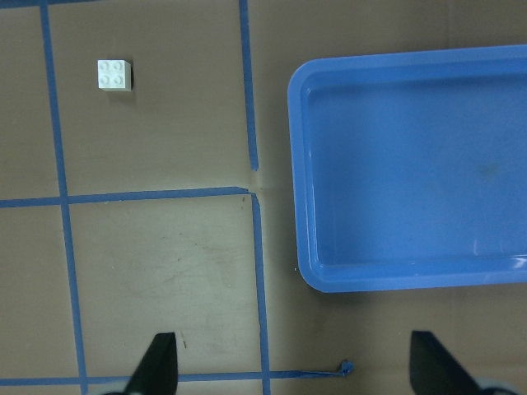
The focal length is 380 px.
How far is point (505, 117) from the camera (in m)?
0.44
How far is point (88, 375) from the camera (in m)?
0.49
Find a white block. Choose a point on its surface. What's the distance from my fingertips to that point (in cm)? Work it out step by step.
Where the fingertips would meet: at (295, 335), depth: about 16.0 cm
White block: at (114, 72), depth: about 43.6 cm
Forward = object depth - fingertip depth = 43.6 - 16.0 = 27.6 cm
Right of the fingertips: about -18.6 cm
Down from the fingertips: about -20.3 cm
Total distance = sqrt(forward^2 + right^2 + down^2) = sqrt(27.6^2 + (-18.6)^2 + (-20.3)^2) = 39.0 cm
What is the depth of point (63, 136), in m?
0.47
